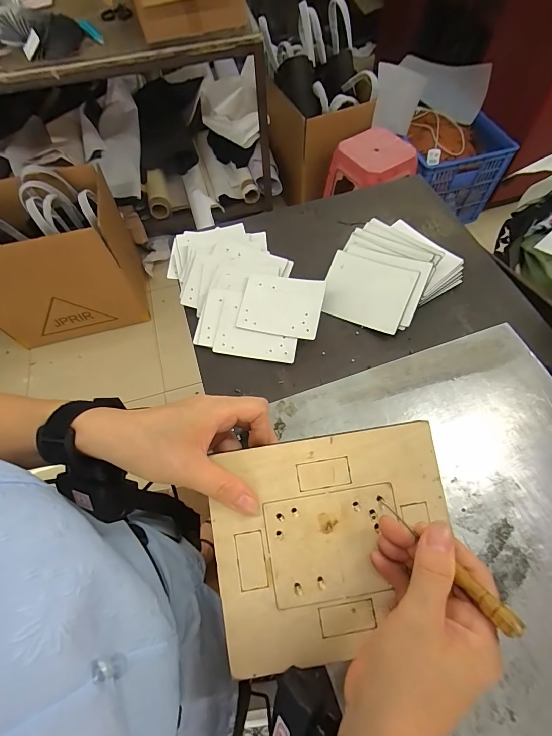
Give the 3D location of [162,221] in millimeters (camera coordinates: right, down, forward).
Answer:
(-560, -722, 1713)

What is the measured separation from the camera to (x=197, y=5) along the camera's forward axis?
1.150 m

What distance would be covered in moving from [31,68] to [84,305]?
0.779 m

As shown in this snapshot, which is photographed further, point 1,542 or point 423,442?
point 423,442

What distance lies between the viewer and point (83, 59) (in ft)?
3.710

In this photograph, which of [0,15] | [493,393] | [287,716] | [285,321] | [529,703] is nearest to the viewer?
[287,716]

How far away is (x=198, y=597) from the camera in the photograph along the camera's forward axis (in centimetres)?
34.5

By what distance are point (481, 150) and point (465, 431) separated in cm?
185.2

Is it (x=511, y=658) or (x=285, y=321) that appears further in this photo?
(x=285, y=321)

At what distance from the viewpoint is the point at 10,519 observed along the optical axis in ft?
0.629

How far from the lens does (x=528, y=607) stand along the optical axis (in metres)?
0.277

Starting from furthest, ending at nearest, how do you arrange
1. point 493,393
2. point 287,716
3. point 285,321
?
point 285,321 > point 493,393 > point 287,716

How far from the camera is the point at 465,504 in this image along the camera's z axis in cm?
31.4

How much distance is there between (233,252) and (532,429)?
40.1 centimetres

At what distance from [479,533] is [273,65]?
234.0 cm

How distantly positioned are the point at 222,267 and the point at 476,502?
1.276 feet

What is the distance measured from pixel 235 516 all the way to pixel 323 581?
0.268ft

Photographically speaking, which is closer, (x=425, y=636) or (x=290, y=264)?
(x=425, y=636)

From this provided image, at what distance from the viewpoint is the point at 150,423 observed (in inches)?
9.93

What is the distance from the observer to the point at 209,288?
454 mm

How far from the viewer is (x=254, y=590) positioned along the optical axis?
0.846 ft

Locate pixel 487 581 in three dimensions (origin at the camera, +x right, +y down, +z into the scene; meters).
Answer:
(0.132, 0.133, 0.217)

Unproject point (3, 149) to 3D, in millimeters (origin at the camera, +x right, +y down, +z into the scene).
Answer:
(-1243, -999, 1590)
